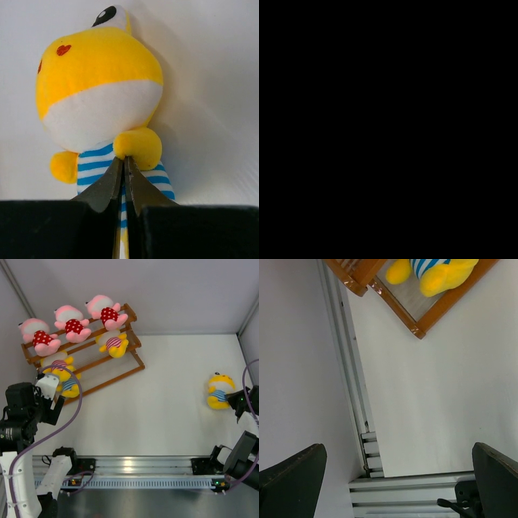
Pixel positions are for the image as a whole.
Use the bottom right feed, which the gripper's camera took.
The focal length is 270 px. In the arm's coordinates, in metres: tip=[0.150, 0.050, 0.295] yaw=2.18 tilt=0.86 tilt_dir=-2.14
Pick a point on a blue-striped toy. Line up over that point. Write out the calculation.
Blue-striped toy: pixel (437, 267)
Spot straight below the gripper: (476, 413)
Gap right in the image ≈ -0.036 m
Gap up in the image ≈ 0.184 m
Image right, in the arm's axes = (cos(yaw), sin(yaw)) = (cos(2.18), sin(2.18)) = (-0.572, 0.820)
Image up, in the arm's axes = (-sin(yaw), cos(yaw)) = (-0.820, -0.572)
Move = gap right · image right + gap up · image up = -0.036 · (-0.572, 0.820) + 0.184 · (-0.820, -0.572) = (-0.130, -0.135) m
New position = tip + move = (0.150, 0.050) + (-0.130, -0.135) = (0.020, -0.085) m
Length of the move = √((-0.130)² + (-0.135)²) = 0.187 m
Lined up already (within 0.02 m)? 0.187 ≥ 0.02, so no
